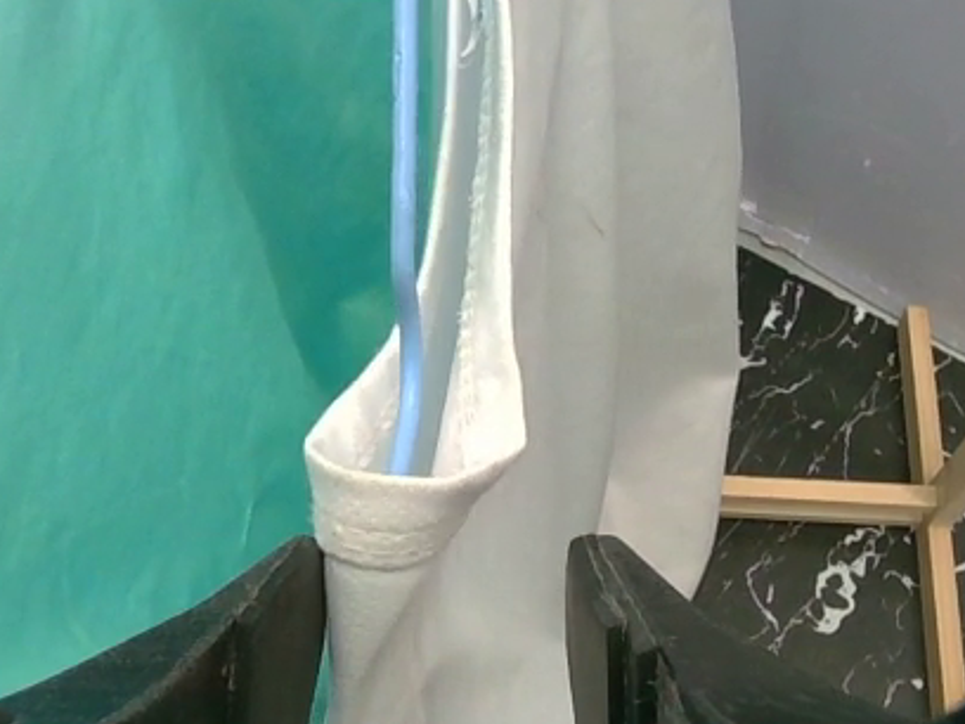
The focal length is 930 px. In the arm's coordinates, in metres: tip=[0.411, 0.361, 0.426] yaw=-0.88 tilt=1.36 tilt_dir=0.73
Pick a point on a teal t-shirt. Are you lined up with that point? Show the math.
Teal t-shirt: pixel (46, 344)
Going straight down, the gripper lands at: (445, 551)
Offset right in the picture ~ -0.108 m
Offset up in the picture ~ 0.075 m
Picture right, in the arm's axes = (cos(yaw), sin(yaw)) = (cos(-0.88), sin(-0.88)) = (0.637, -0.771)
Picture up, in the arm's axes = (-sin(yaw), cos(yaw)) = (0.771, 0.637)
Move = offset right * picture right + offset up * picture up = -0.108 * (0.637, -0.771) + 0.075 * (0.771, 0.637) = (-0.011, 0.131) m
New position = tip + move = (0.411, 0.361) + (-0.011, 0.131) = (0.400, 0.492) m
Distance to move = sqrt((-0.011)**2 + 0.131**2) = 0.131 m
Lined up (within 0.02 m)? 0.131 >= 0.02, so no
